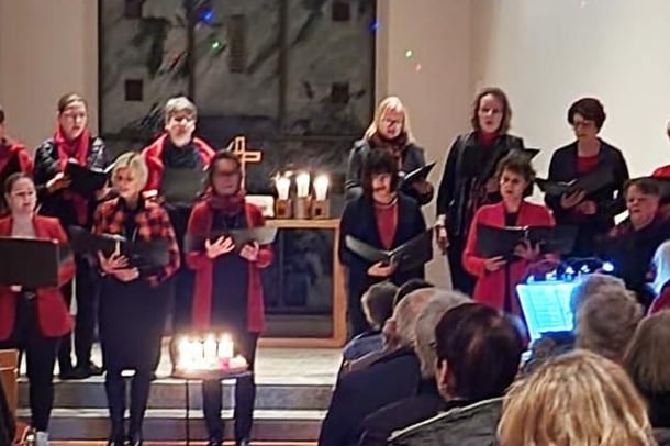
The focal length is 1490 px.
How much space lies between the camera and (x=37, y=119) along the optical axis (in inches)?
387

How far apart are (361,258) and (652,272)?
1.39 meters

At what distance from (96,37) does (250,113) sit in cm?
117

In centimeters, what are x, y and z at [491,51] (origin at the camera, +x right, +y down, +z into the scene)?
(97, -106, 926)

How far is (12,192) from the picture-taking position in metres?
6.46

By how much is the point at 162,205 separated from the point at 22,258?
51.6 inches

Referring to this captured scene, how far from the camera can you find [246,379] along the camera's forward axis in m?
6.85

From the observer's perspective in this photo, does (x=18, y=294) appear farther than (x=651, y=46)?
No

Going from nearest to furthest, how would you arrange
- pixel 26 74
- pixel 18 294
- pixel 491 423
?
pixel 491 423
pixel 18 294
pixel 26 74

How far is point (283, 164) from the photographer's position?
10.3 metres

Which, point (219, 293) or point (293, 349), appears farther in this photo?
point (293, 349)

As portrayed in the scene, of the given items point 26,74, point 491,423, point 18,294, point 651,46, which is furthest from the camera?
point 26,74

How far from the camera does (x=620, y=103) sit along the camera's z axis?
27.1ft

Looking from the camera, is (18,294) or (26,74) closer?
(18,294)

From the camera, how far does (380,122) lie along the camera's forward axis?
24.7 ft

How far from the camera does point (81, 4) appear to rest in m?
9.92

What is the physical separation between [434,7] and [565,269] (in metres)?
3.80

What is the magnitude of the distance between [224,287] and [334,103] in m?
3.69

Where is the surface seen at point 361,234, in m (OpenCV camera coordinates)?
(0.13, 0.05, 7.08)

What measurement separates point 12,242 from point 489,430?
124 inches

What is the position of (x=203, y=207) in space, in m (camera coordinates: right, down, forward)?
(-0.61, -0.07, 6.89)

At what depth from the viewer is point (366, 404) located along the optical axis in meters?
4.13

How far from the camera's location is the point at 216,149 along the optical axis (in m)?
10.2
